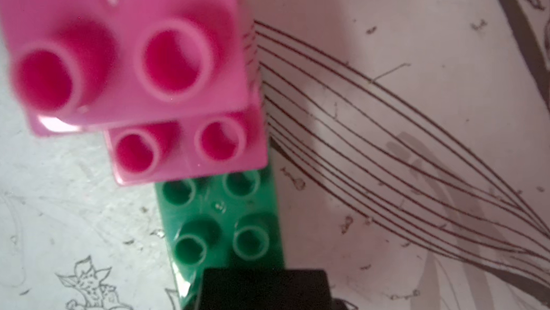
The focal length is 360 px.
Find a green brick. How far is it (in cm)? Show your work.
Pixel: (217, 212)
Endpoints: (166, 239), (278, 222)
Apparent span = √((278 - 166)² + (239 - 222)²) = 113 px
True span ≈ 3.1 cm
Distance from the camera = focal length × true span / apparent span = 360 × 3.1 / 113 = 9.9 cm
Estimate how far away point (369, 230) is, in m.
0.117
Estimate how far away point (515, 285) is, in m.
0.121
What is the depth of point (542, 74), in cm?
10.5
